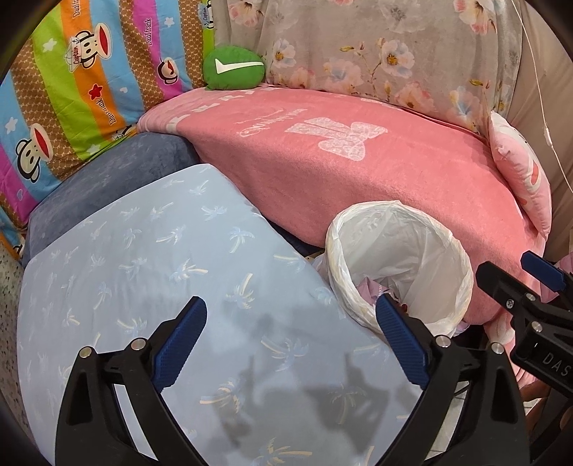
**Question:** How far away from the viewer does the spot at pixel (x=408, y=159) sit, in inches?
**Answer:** 17.5

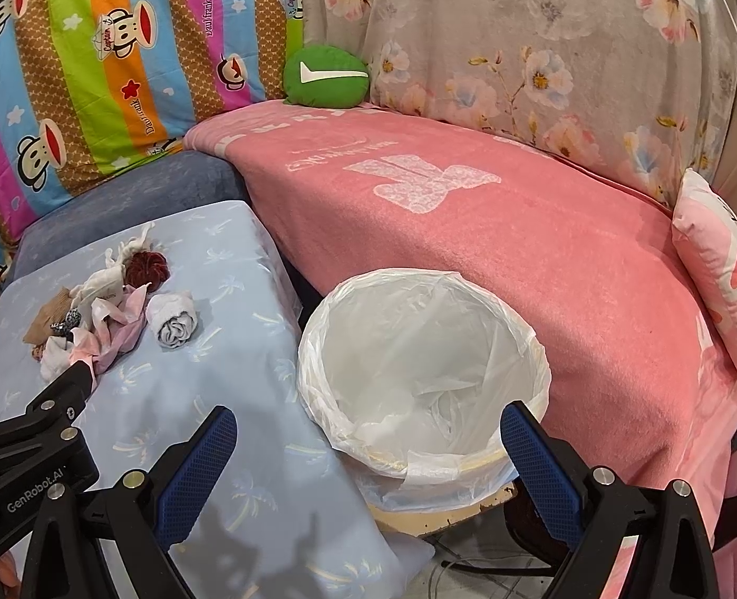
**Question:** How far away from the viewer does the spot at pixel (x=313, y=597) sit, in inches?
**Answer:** 6.0

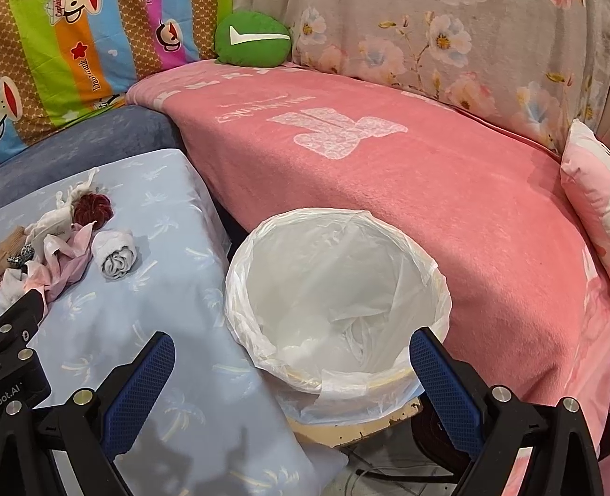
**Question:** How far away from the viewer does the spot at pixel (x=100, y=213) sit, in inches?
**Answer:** 14.3

